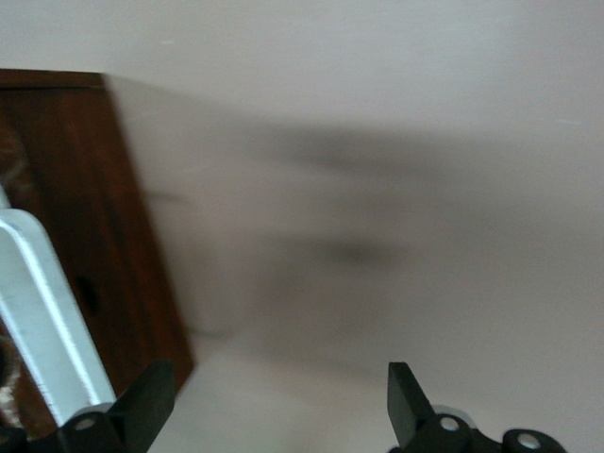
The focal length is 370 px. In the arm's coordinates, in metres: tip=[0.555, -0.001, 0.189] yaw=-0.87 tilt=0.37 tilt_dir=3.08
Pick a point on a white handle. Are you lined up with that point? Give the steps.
White handle: pixel (42, 311)
Where the gripper would land: (345, 203)
Gap right in the picture ≈ -0.179 m
Gap up in the picture ≈ -0.036 m
Picture right, in the arm's axes = (cos(yaw), sin(yaw)) = (cos(-0.87), sin(-0.87)) = (0.645, -0.764)
Picture up, in the arm's axes = (-sin(yaw), cos(yaw)) = (0.764, 0.645)
Move = gap right * picture right + gap up * picture up = -0.179 * (0.645, -0.764) + (-0.036) * (0.764, 0.645) = (-0.143, 0.114) m
Target = tip + move = (0.555, -0.001) + (-0.143, 0.114) = (0.412, 0.113) m
Length of the move = sqrt((-0.143)^2 + 0.114^2) = 0.183 m
Lined up (within 0.02 m)? 0.183 >= 0.02, so no
